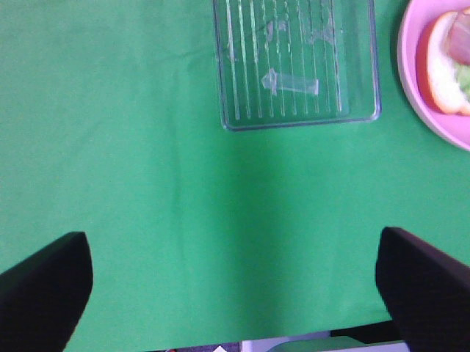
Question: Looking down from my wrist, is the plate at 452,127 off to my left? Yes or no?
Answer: No

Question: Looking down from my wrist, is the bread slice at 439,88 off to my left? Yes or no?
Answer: No

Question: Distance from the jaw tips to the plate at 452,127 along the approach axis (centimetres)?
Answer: 22.7 cm

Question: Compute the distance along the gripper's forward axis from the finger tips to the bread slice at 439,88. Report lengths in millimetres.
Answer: 234 mm

